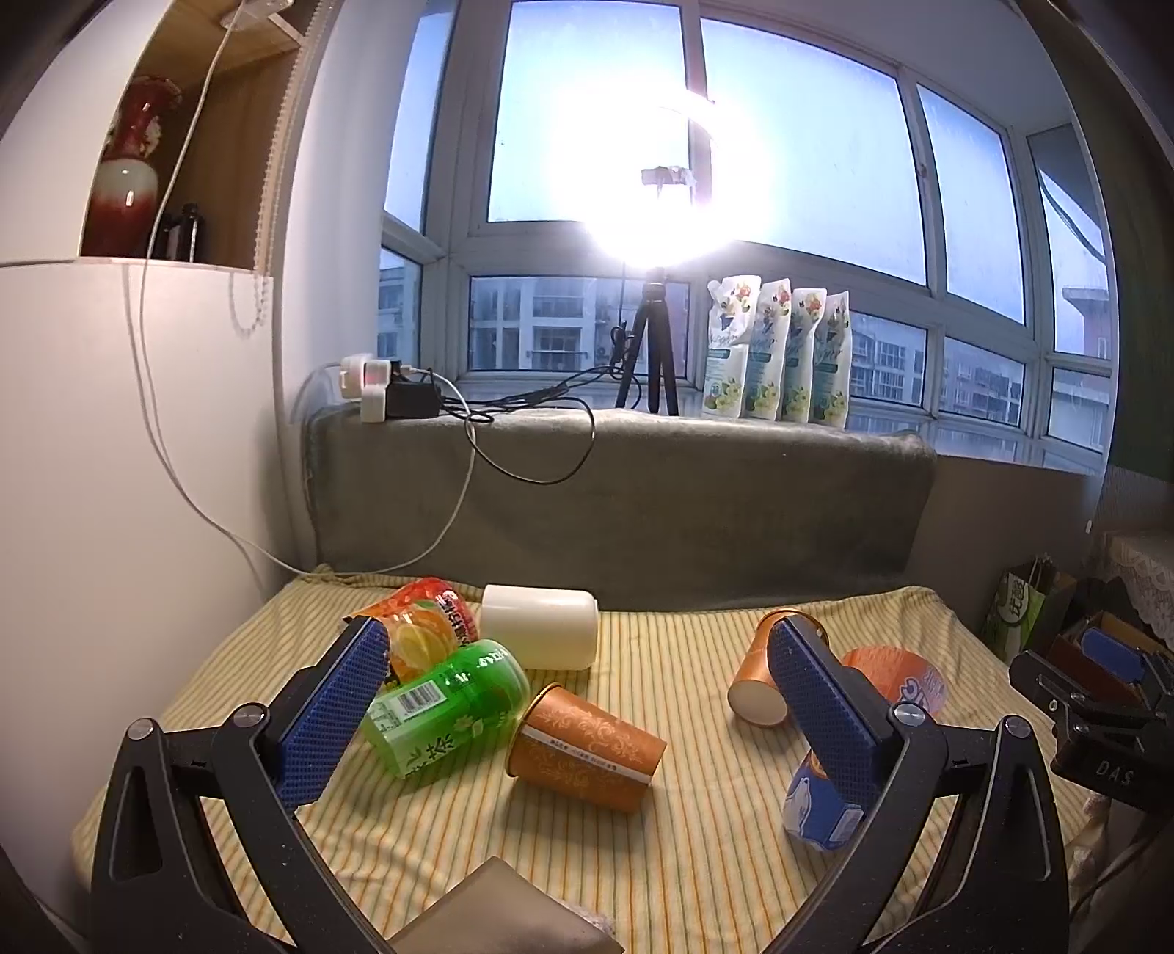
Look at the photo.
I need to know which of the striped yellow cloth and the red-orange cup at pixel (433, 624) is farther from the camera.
red-orange cup

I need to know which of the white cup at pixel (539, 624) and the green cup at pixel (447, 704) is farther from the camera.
white cup

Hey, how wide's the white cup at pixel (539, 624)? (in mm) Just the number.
97

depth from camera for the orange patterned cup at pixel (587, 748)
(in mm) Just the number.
227

